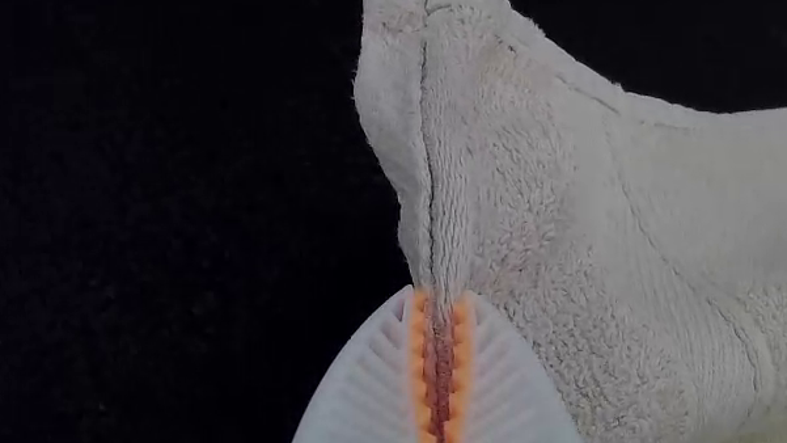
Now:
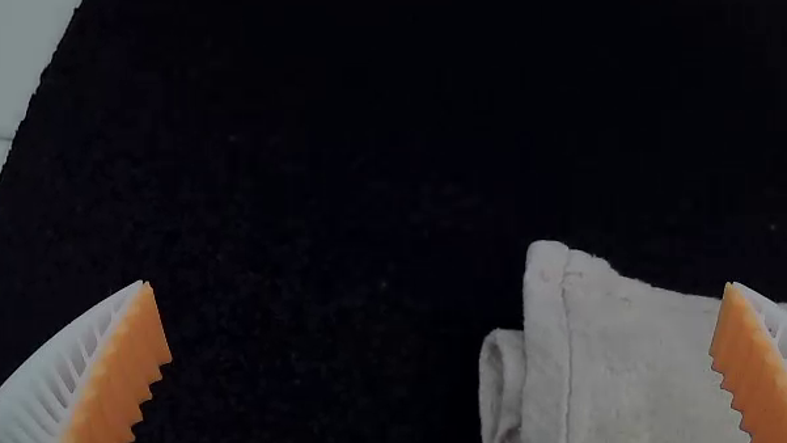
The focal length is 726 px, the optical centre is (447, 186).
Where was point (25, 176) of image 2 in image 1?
out of view
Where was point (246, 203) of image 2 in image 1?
[8, 392]
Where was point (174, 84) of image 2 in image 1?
out of view
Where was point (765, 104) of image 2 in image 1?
out of view
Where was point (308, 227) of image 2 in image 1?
[81, 405]
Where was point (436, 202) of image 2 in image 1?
[223, 317]
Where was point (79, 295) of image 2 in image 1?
out of view
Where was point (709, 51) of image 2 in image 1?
out of view
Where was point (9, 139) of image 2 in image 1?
out of view
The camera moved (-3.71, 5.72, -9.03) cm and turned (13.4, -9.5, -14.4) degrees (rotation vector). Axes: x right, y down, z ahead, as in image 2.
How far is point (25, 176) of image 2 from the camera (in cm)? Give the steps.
Same point in image 1: out of view, so can't triangulate
Estimated depth ≈ 23.1 cm
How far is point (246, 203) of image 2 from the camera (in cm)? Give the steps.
Same point in image 1: (8, 392)
Lens distortion: too large to triangulate
Estimated depth ≈ 24.7 cm
